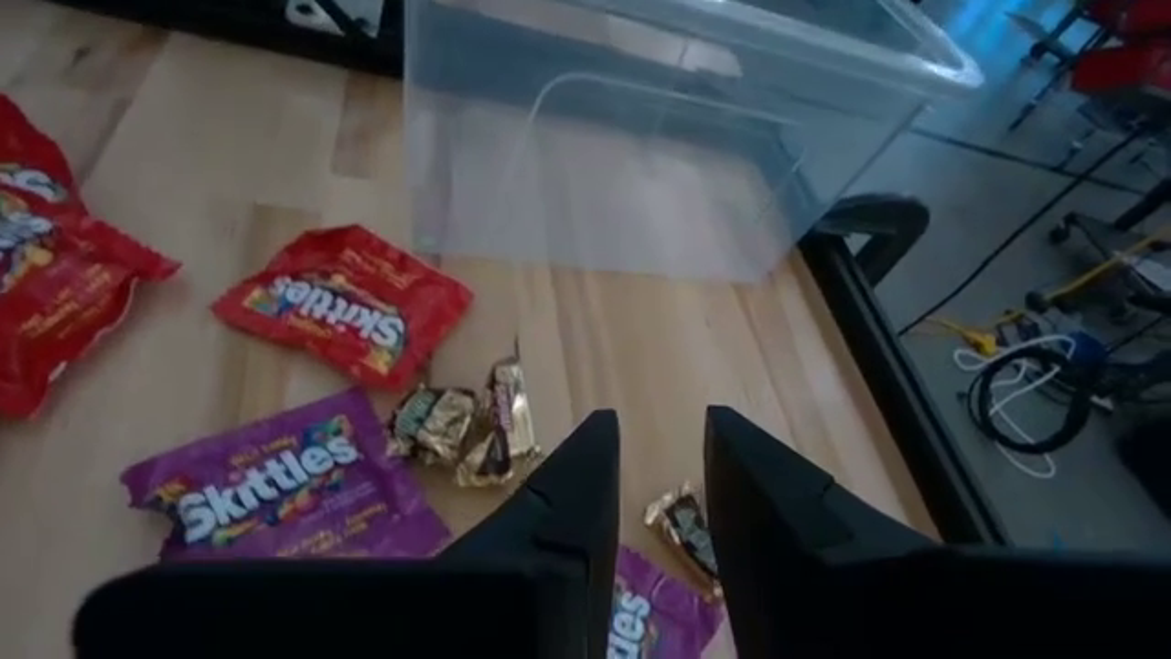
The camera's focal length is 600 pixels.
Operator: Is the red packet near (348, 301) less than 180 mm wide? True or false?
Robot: true
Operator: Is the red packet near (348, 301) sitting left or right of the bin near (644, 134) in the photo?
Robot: left
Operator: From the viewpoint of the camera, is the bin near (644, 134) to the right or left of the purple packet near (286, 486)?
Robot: right
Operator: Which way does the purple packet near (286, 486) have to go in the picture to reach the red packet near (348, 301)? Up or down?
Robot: up
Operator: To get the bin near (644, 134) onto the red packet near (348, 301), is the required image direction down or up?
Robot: down
